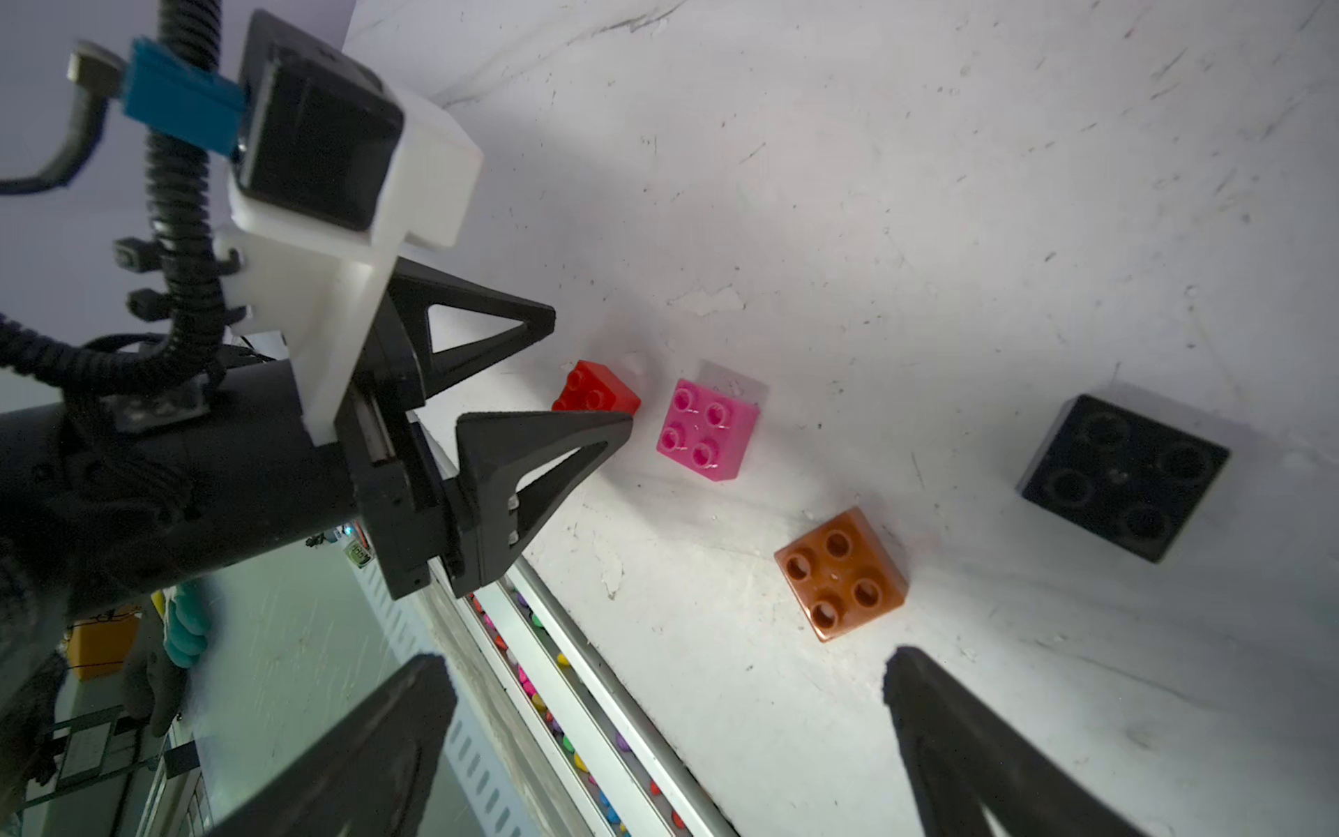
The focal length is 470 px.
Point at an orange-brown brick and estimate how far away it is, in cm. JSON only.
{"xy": [844, 577], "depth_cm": 15.9}
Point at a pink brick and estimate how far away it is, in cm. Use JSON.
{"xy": [708, 423], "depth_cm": 18.6}
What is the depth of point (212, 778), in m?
0.501
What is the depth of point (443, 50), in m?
0.355
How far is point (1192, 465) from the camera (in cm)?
11.6
